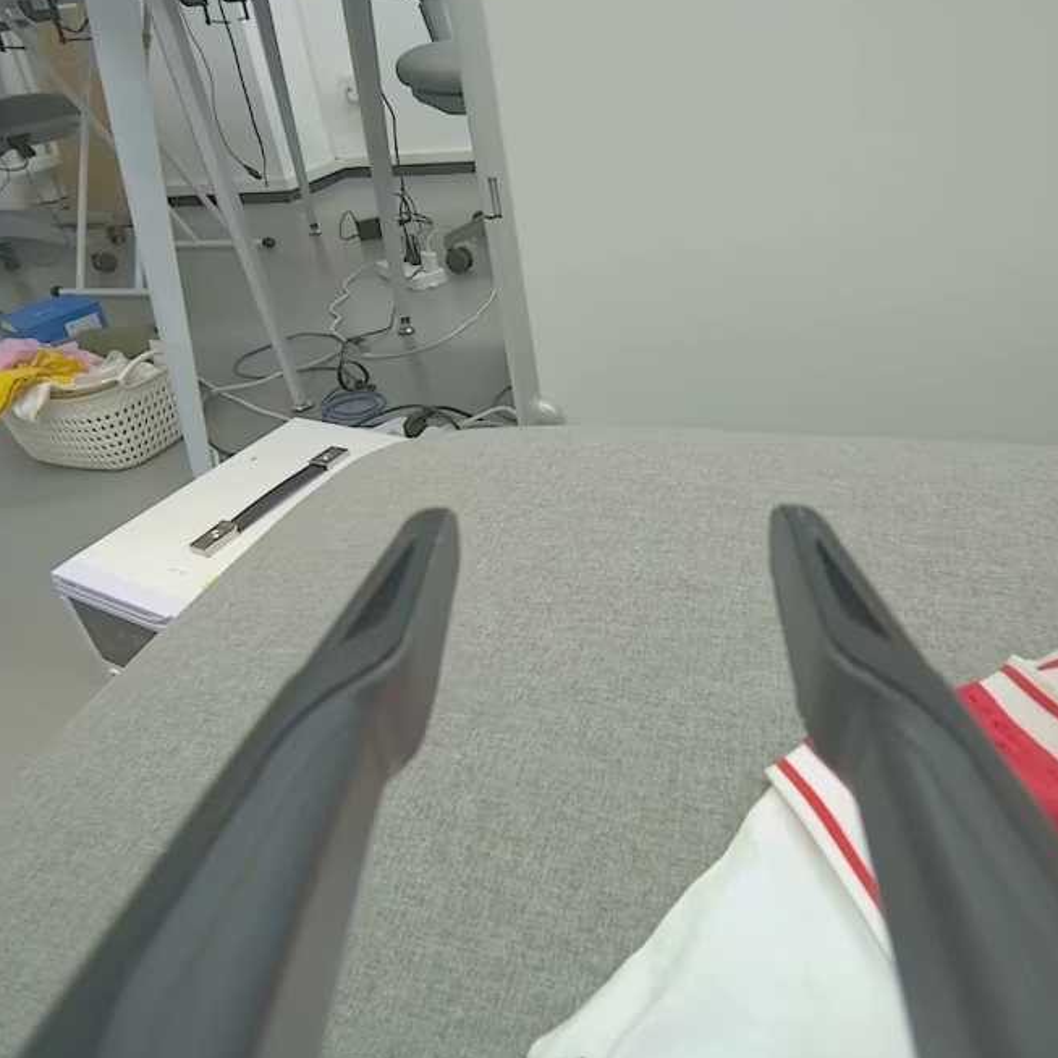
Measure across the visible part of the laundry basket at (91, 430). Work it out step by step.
Real size ≈ 12.6 cm
Edge pixels: (86, 391), (97, 468)
Apparent size = √((97 - 86)² + (468 - 391)²) = 78 px
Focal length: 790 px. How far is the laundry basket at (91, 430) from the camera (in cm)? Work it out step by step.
Depth = focal length × real size / apparent size = 790 × 12.6 / 78 = 127.6 cm
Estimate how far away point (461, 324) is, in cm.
174.9
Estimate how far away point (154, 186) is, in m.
0.945
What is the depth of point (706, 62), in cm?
56.4
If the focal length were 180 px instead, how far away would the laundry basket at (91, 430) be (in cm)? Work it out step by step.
Depth = focal length × real size / apparent size = 180 × 12.6 / 78 = 29.1 cm
